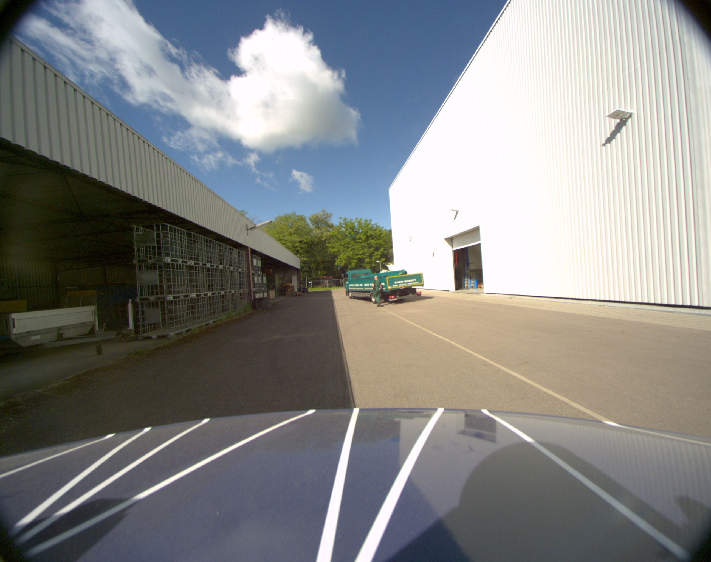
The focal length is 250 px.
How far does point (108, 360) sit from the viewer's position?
5.96 m

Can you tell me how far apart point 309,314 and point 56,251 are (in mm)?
16202

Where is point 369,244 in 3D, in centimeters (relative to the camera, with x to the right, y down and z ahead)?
(272, -849, 5397)

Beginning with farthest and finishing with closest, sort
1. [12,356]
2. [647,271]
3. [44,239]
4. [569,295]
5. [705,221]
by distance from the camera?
[44,239] → [569,295] → [647,271] → [705,221] → [12,356]

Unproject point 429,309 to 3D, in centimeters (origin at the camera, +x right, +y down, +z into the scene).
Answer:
(367, 127, 1254)

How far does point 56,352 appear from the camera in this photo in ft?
18.2

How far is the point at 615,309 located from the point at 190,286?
14935mm

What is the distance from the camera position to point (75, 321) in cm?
625

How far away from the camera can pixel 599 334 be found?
5.83 m

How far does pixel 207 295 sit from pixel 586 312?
13.5 m

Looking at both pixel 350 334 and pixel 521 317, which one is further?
pixel 521 317

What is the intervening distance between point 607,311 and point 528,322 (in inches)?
109

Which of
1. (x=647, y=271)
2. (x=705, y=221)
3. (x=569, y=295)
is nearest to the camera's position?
(x=705, y=221)

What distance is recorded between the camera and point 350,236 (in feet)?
177

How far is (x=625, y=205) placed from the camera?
7.95 metres

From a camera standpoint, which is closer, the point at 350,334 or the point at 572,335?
the point at 572,335

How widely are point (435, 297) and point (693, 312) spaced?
11241 mm

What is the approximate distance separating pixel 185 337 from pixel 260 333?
2.27 m

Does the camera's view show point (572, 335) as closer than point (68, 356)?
Yes

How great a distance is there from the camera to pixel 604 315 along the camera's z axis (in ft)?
24.7

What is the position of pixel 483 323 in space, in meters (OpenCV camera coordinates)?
(4.09, 1.30, 8.08)

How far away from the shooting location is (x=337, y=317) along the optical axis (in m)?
11.5

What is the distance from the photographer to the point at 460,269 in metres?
23.9
